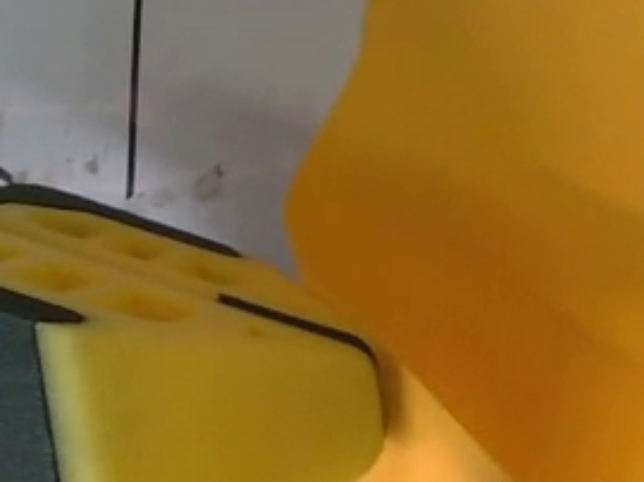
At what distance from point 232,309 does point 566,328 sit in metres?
0.052

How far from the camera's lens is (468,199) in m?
0.151

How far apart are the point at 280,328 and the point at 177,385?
1.7cm

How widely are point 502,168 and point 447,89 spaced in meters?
0.017

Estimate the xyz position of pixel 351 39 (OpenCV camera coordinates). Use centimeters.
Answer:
(0.6, -3.6, 16.9)

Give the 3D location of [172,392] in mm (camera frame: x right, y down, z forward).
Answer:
(-16, 16, 102)

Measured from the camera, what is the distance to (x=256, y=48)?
0.191 meters

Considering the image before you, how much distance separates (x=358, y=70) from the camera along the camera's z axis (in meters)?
0.168

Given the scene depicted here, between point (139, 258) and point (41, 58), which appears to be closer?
point (139, 258)

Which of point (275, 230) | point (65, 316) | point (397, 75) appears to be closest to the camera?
point (65, 316)

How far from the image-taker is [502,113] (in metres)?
0.143

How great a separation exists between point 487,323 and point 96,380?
0.072 metres

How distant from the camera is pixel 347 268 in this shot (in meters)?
0.177

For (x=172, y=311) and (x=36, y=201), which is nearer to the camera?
(x=172, y=311)

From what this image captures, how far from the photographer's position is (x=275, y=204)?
0.193 m

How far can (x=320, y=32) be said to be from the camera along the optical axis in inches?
6.89

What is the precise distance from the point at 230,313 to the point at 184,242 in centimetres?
3.5

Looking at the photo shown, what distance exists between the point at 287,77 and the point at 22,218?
64mm

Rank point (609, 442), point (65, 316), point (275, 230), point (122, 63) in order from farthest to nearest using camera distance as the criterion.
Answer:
1. point (122, 63)
2. point (275, 230)
3. point (609, 442)
4. point (65, 316)

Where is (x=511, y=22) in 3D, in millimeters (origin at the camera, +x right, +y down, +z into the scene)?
(28, -33, 139)

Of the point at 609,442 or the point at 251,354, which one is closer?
the point at 251,354

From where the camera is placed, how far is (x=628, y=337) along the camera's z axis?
0.425 ft

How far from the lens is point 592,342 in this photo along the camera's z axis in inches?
5.30
